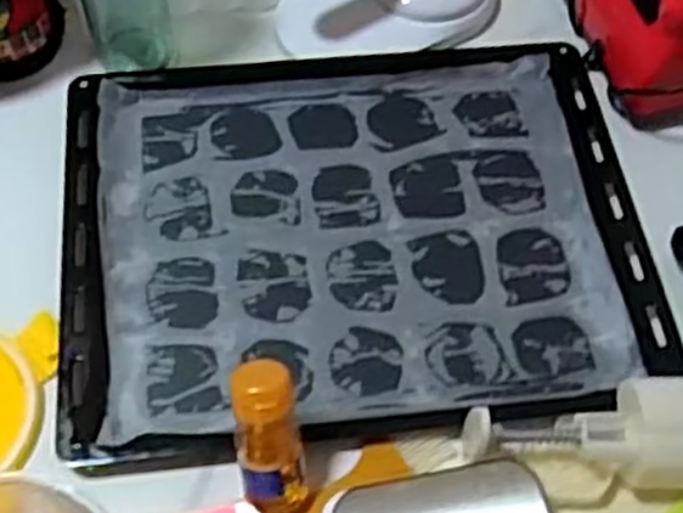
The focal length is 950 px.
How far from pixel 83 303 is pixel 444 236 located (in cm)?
25.0

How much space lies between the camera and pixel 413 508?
1.768ft

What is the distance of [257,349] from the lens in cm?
61.6

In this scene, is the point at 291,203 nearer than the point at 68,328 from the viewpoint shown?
No

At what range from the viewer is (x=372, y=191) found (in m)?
0.683

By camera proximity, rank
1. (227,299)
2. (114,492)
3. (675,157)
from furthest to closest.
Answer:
(675,157) > (227,299) > (114,492)

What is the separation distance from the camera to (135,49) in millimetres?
736

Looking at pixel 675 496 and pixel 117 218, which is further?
pixel 117 218

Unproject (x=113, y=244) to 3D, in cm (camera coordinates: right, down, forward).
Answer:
(-15.6, -0.8, 64.3)

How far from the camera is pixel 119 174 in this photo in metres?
0.671

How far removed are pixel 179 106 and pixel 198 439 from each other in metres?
0.269

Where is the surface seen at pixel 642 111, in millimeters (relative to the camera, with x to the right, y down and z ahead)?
(225, -109, 711)

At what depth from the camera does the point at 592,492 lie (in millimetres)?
565

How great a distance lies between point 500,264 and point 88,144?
0.304m

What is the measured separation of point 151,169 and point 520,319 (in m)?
0.283

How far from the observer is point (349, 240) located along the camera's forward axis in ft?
2.170

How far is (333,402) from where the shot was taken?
59.9 centimetres

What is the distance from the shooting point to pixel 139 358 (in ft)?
1.995

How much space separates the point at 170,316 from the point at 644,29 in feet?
1.283

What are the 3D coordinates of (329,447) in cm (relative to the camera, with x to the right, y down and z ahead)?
(-0.7, 11.8, 58.7)

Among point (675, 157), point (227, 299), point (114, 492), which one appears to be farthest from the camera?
point (675, 157)

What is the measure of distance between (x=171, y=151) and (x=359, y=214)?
0.147 m
